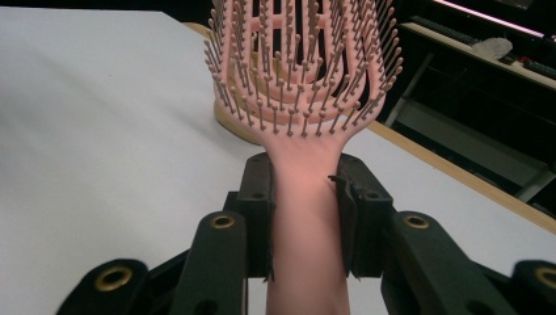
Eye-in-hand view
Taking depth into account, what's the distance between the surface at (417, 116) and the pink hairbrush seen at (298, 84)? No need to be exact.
Approximately 179 centimetres.

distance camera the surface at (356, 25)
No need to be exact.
Approximately 10 centimetres.

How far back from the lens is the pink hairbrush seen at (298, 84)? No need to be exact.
Approximately 9 centimetres.

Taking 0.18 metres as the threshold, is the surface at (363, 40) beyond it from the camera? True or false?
False.

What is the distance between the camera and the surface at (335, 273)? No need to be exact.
Approximately 8 centimetres.

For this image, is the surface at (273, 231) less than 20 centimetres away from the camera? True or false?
True.

